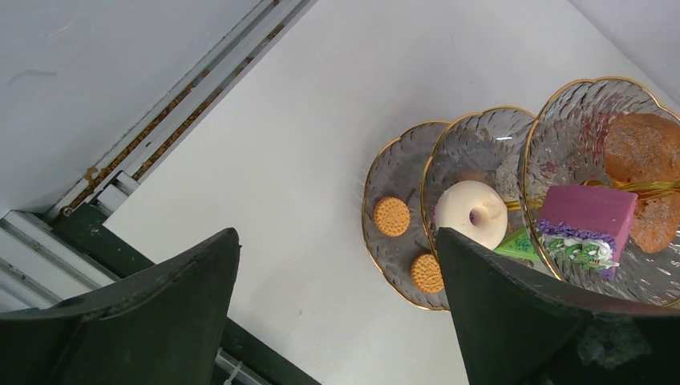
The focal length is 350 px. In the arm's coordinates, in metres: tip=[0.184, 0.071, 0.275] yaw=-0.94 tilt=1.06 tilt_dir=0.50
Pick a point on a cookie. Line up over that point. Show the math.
Cookie: at (390, 214)
Going straight down, the gripper lands at: (289, 245)
Error right in the image ≈ 0.124 m
Error up in the image ≈ 0.037 m
Image right, in the arm's axes = (cos(yaw), sin(yaw)) = (cos(-0.94), sin(-0.94)) = (0.590, -0.808)
Image up, in the arm's axes = (-sin(yaw), cos(yaw)) = (0.808, 0.590)
Move = error right * image right + error up * image up = 0.124 * (0.590, -0.808) + 0.037 * (0.808, 0.590) = (0.103, -0.078) m
New position = tip + move = (0.184, 0.071) + (0.103, -0.078) = (0.287, -0.007) m
Distance to move = sqrt(0.103^2 + (-0.078)^2) = 0.129 m
Lined up already (within 0.02 m)? 0.129 >= 0.02, so no
